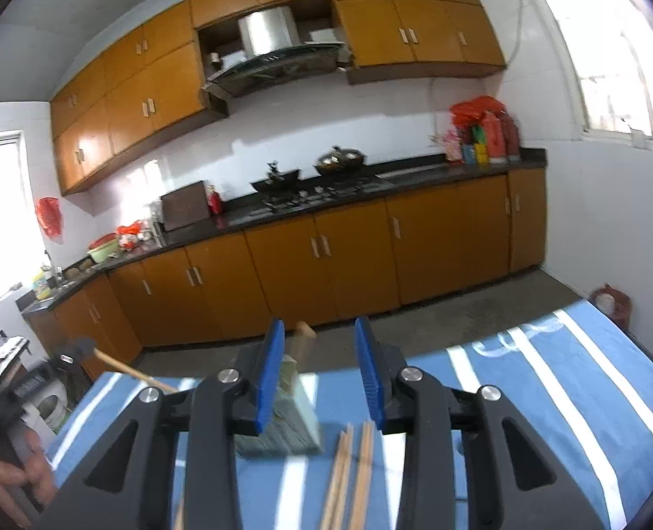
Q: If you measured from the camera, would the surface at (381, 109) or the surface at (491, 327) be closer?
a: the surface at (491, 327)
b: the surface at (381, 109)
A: a
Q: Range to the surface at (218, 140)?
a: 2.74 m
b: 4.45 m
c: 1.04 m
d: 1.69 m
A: d
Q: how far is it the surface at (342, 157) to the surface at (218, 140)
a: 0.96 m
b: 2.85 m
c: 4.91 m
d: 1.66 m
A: a
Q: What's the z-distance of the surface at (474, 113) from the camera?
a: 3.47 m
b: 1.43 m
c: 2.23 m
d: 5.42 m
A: b
